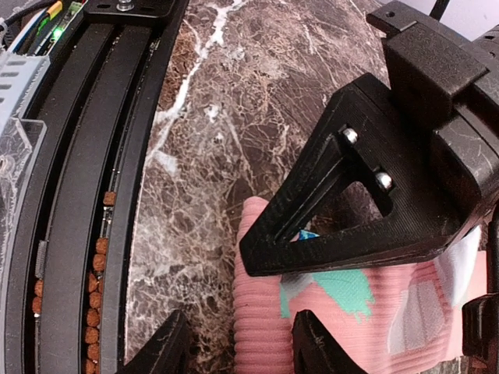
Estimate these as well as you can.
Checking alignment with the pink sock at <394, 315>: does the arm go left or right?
Relative to the end effector, the pink sock at <394, 315> falls on the right.

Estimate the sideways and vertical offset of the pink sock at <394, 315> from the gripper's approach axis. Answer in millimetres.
The in-plane displacement from the gripper axis to the pink sock at <394, 315> amounts to 78 millimetres right and 21 millimetres down.

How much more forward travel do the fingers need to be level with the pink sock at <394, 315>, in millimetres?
Along where the gripper points, the separation between its tips and the pink sock at <394, 315> is 10 millimetres.

